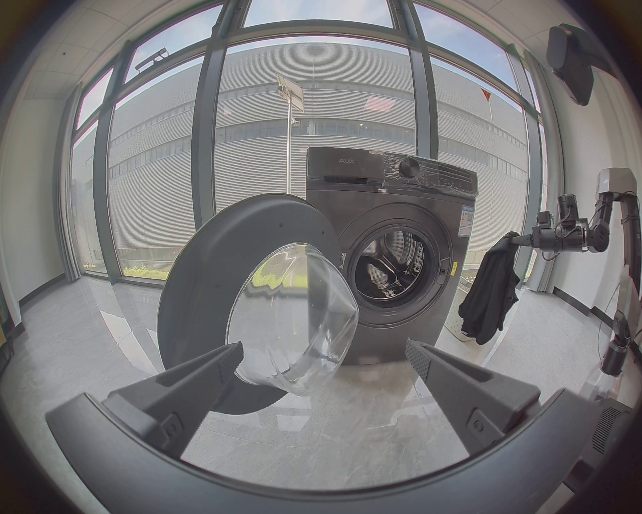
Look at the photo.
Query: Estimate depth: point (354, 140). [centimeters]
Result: 97.3 cm
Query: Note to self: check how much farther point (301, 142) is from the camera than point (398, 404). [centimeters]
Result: 46.6 cm
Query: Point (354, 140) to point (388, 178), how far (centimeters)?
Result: 74.3 cm
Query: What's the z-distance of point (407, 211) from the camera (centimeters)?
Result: 49.3 cm
